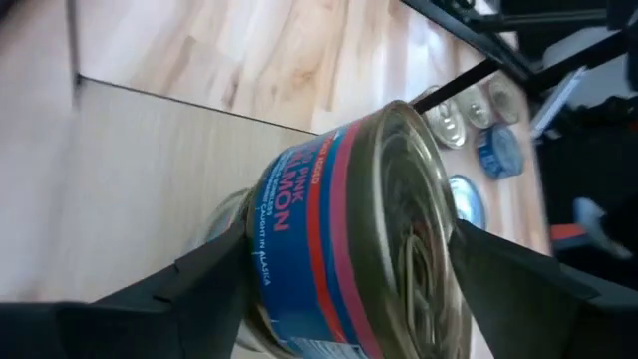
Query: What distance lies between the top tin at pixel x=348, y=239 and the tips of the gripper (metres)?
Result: 0.032 m.
